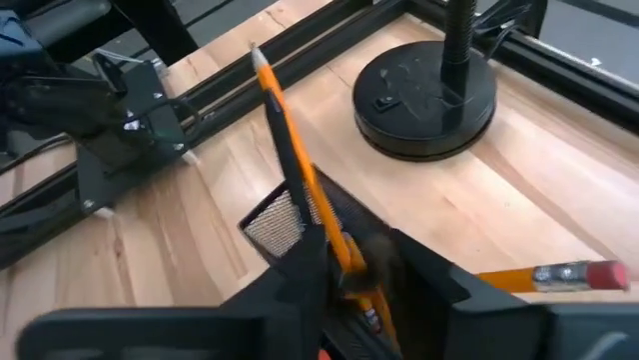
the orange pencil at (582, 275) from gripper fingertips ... 61 mm
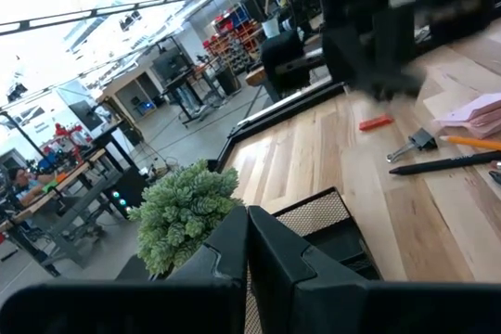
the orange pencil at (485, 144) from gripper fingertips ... 329 mm
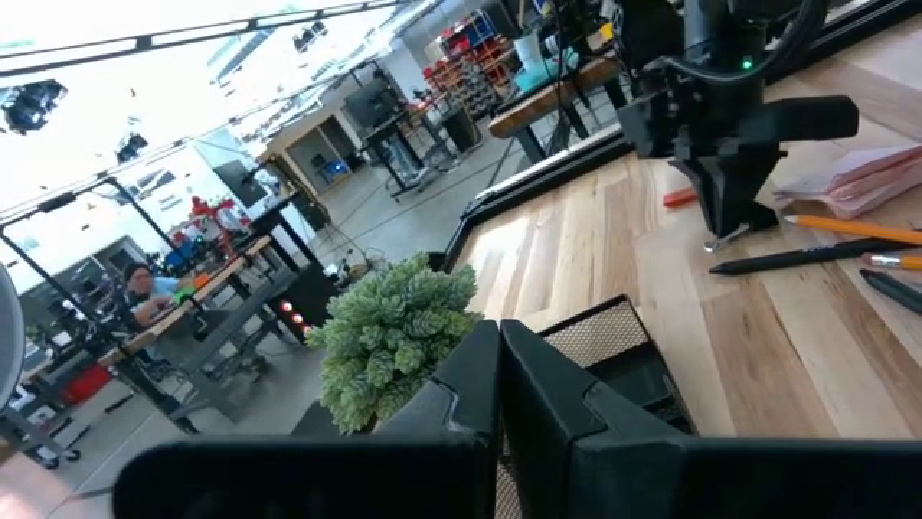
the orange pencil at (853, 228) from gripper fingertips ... 329 mm
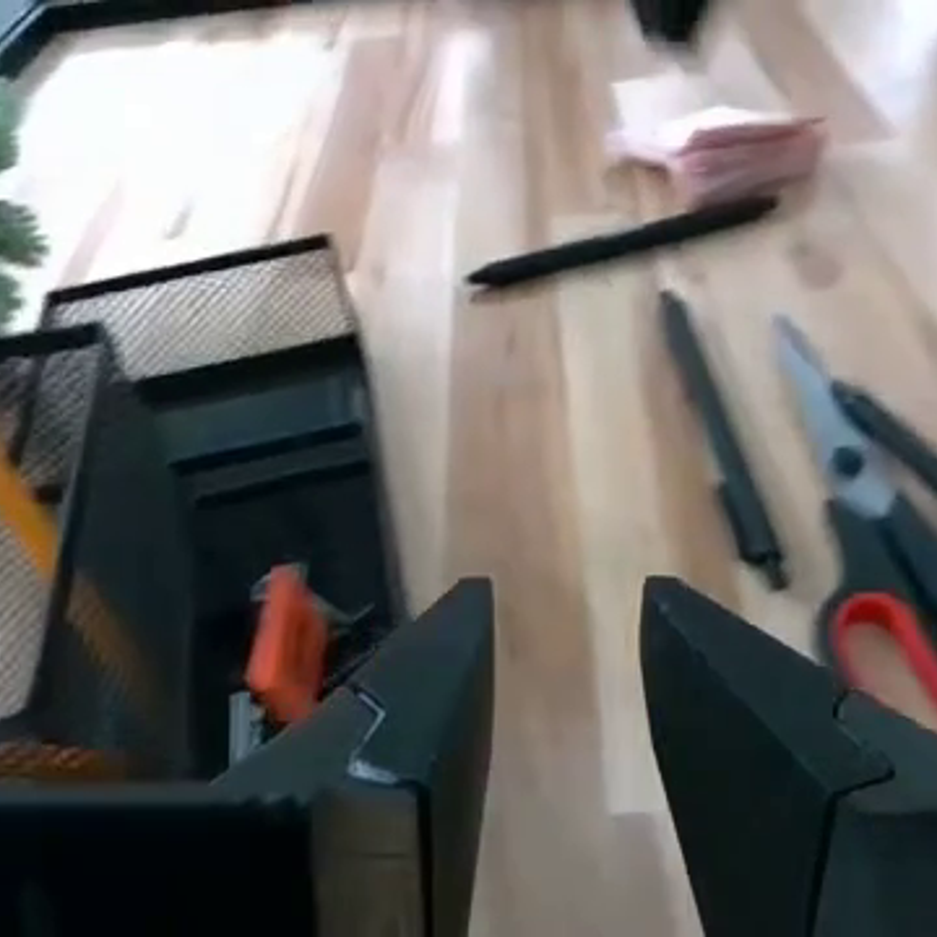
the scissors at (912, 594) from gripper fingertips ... 163 mm
